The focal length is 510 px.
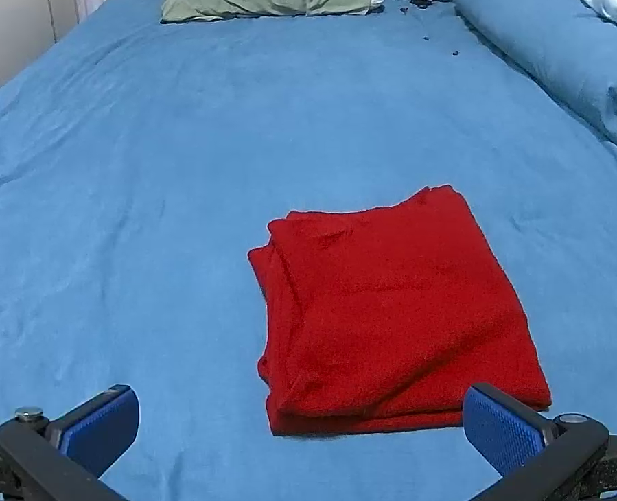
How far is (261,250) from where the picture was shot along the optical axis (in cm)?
50.7

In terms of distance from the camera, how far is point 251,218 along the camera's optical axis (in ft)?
1.850

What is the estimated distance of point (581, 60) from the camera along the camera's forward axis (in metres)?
0.743

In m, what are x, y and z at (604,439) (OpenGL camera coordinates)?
(0.058, -0.036, -0.081)

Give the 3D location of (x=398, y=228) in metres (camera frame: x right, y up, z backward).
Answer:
(0.090, 0.022, -0.501)

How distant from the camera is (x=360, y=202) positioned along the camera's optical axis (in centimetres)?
58.5

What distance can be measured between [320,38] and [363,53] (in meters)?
0.154

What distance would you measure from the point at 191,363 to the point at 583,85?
749 mm

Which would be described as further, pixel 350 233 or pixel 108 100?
pixel 108 100

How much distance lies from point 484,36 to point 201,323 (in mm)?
1049

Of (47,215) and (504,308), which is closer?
(504,308)

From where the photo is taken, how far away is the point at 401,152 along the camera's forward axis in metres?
0.685

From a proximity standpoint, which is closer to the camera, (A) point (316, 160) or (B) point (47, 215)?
(B) point (47, 215)

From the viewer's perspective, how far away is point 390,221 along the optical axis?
0.512 m

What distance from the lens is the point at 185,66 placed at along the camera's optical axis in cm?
97.0

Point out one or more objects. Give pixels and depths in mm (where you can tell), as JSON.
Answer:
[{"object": "red garment", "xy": [396, 319]}, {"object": "blue bed sheet", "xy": [101, 182], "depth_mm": 624}]

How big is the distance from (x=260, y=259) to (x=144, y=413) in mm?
194

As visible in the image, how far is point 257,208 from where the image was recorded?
1.893 ft
